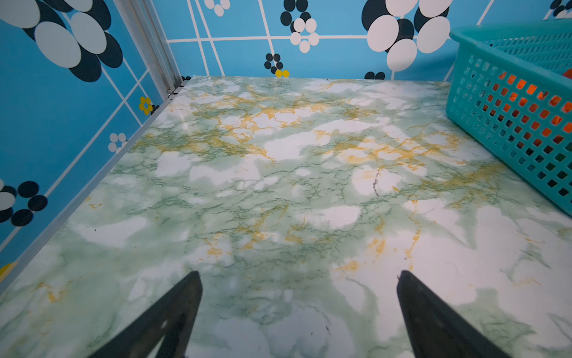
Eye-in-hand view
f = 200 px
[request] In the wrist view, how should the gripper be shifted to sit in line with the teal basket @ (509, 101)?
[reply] 0.239 m right, then 0.049 m up
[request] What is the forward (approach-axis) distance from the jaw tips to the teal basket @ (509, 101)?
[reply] 0.168 m
